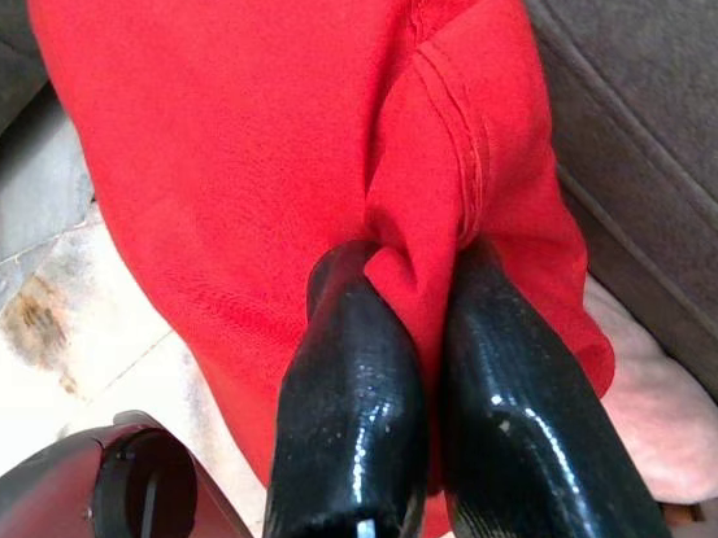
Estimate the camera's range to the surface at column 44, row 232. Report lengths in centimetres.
83.4cm
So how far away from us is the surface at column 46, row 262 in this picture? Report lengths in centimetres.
82.0cm
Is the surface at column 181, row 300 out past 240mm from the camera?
no
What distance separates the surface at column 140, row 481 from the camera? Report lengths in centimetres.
31.1cm
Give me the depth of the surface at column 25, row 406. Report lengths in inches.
30.8in
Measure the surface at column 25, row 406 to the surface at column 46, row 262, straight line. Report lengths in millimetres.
221mm
